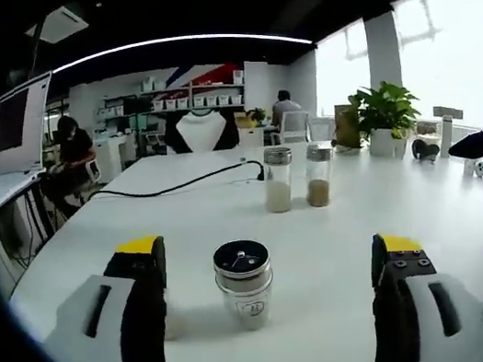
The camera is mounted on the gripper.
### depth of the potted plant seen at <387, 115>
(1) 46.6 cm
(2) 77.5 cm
(2) 77.5 cm

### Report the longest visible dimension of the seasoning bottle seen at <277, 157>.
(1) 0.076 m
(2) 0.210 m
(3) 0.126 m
(3) 0.126 m

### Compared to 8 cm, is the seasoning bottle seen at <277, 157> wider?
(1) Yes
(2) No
(2) No

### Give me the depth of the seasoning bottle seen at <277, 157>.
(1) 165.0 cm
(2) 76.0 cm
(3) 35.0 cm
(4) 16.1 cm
(3) 35.0 cm

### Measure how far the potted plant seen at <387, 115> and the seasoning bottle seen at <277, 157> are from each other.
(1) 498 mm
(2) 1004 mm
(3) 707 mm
(3) 707 mm

